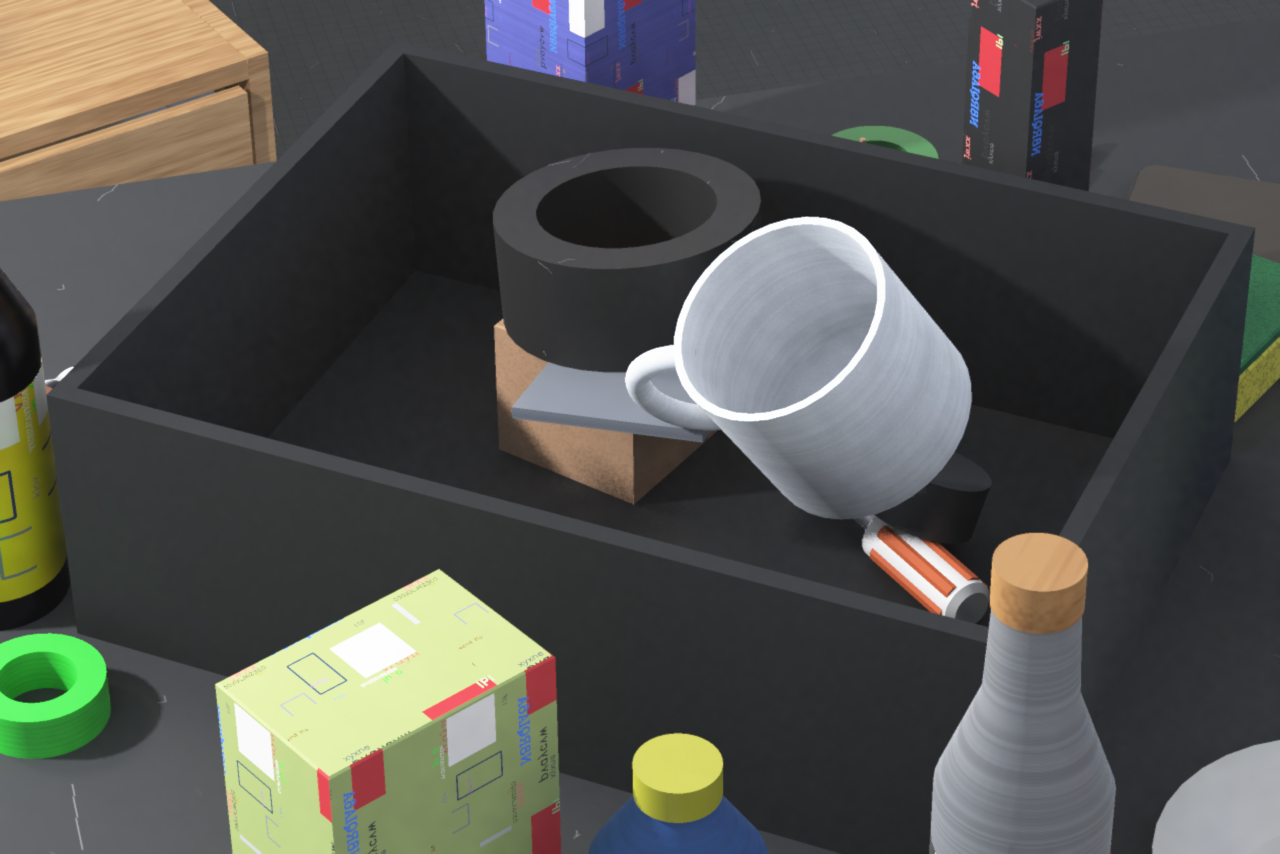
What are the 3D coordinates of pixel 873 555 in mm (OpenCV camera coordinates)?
(96, 53, 1486)

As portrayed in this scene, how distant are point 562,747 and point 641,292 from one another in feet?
0.63

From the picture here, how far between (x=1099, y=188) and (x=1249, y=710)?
389 millimetres

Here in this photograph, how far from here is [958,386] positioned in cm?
138.7

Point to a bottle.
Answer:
(1028,721)

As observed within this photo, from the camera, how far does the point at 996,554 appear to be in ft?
3.73

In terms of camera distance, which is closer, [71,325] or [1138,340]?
[1138,340]

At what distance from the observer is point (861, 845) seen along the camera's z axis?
1.36m

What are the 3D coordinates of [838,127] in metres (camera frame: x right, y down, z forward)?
(0.099, -0.149, 1.791)

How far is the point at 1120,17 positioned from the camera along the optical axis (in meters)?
3.48

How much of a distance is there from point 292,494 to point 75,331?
1.015 feet

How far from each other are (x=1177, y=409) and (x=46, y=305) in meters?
0.55

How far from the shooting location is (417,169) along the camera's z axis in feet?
5.41

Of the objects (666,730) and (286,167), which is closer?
(666,730)

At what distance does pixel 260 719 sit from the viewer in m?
1.18

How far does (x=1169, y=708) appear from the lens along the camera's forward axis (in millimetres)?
1429

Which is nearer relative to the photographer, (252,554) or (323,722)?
(323,722)

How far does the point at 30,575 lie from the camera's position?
1.47 meters
